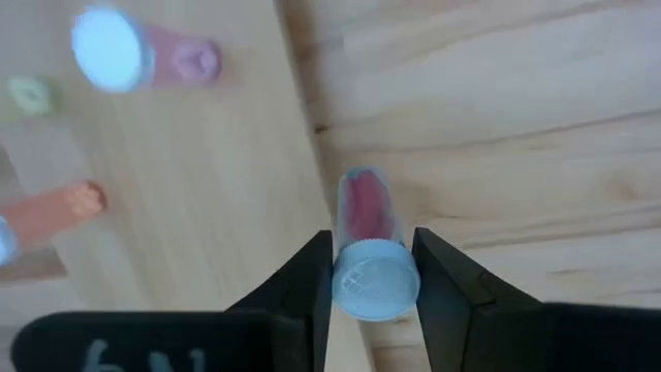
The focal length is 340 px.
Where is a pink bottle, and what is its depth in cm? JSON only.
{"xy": [131, 53], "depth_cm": 11.4}
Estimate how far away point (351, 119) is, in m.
0.213
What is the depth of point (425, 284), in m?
0.086
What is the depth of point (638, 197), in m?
0.202
